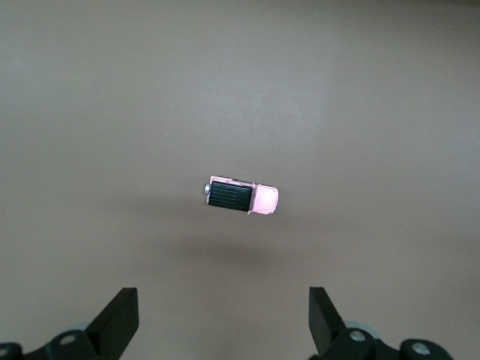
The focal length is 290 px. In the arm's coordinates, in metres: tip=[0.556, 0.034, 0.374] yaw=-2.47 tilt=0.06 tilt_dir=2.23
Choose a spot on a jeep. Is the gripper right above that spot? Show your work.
Jeep: at (241, 197)
Going straight down, the gripper lands at: (236, 191)
Gap right in the picture ~ 0.008 m
Gap up in the picture ~ -0.010 m
Picture right, in the arm's axes = (cos(yaw), sin(yaw)) = (cos(-2.47), sin(-2.47)) = (-0.783, -0.622)
Picture up, in the arm's axes = (-sin(yaw), cos(yaw)) = (0.622, -0.783)
Move = gap right * picture right + gap up * picture up = 0.008 * (-0.783, -0.622) + (-0.010) * (0.622, -0.783) = (-0.012, 0.003) m
Goal = tip + move = (0.556, 0.034) + (-0.012, 0.003) = (0.544, 0.037) m
Length of the move = sqrt((-0.012)**2 + 0.003**2) = 0.012 m
Lined up (within 0.02 m)? 0.012 < 0.02, so yes
